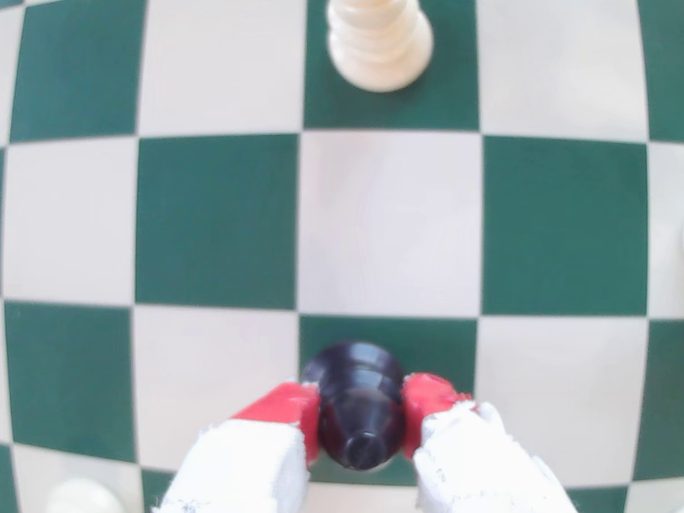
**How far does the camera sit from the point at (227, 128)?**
Approx. 14.6 cm

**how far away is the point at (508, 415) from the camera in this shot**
Approx. 13.9 cm

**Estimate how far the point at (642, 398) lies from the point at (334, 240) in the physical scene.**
Approx. 7.4 cm

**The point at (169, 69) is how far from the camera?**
Approx. 14.7 cm

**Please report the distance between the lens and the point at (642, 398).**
Approx. 13.5 cm

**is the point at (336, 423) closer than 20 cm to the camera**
Yes

